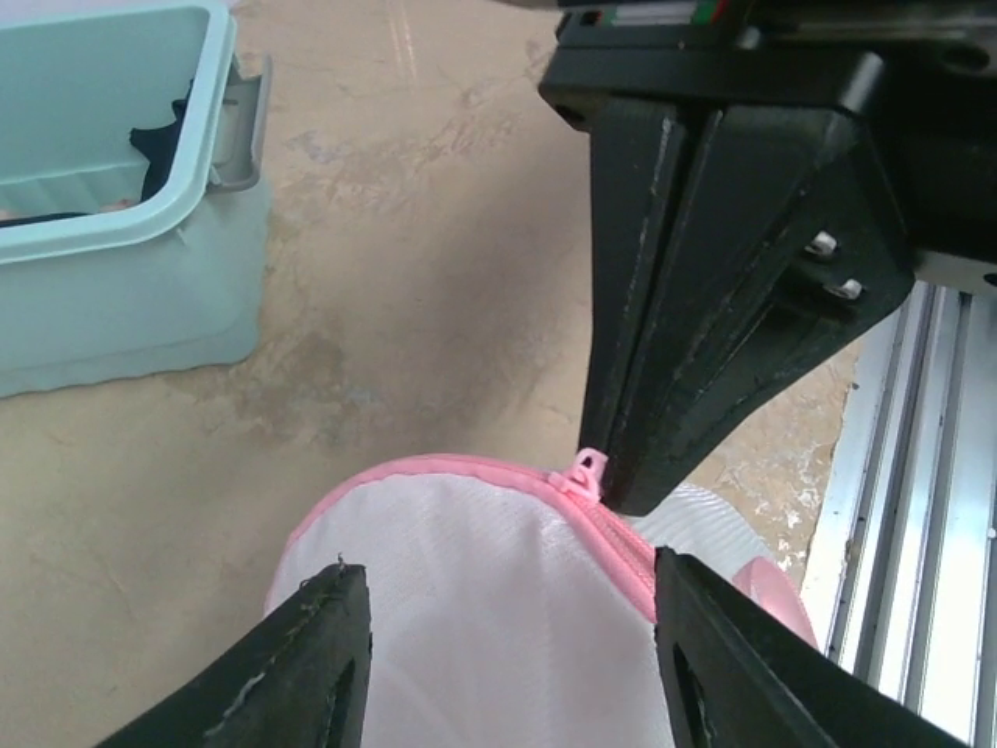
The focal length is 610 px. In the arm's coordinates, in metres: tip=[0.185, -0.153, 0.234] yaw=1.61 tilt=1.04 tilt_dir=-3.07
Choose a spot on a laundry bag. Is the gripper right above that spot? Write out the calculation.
Laundry bag: at (510, 585)
Spot straight below the gripper: (537, 720)
Error right in the image: about -0.002 m
Error up in the image: about 0.010 m
Image right, in the arm's axes = (cos(yaw), sin(yaw)) = (cos(1.61), sin(1.61)) = (-0.039, 0.999)
Image up, in the arm's axes = (-sin(yaw), cos(yaw)) = (-0.999, -0.039)
Move = error right * image right + error up * image up = -0.002 * (-0.039, 0.999) + 0.010 * (-0.999, -0.039) = (-0.010, -0.002) m
Target = tip + move = (0.185, -0.153) + (-0.010, -0.002) = (0.175, -0.155) m
Length of the move = sqrt((-0.010)^2 + (-0.002)^2) = 0.010 m
Lined up (within 0.02 m)? 0.010 < 0.02, so yes
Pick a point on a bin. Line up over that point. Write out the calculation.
Bin: at (150, 287)
Spot straight below the gripper: (537, 720)
Error right in the image: about -0.193 m
Error up in the image: about 0.189 m
Image right, in the arm's axes = (cos(yaw), sin(yaw)) = (cos(1.61), sin(1.61)) = (-0.039, 0.999)
Image up, in the arm's axes = (-sin(yaw), cos(yaw)) = (-0.999, -0.039)
Move = error right * image right + error up * image up = -0.193 * (-0.039, 0.999) + 0.189 * (-0.999, -0.039) = (-0.181, -0.200) m
Target = tip + move = (0.185, -0.153) + (-0.181, -0.200) = (0.004, -0.353) m
Length of the move = sqrt((-0.181)^2 + (-0.200)^2) = 0.270 m
Lined up before moving (within 0.02 m)? 0.270 >= 0.02, so no
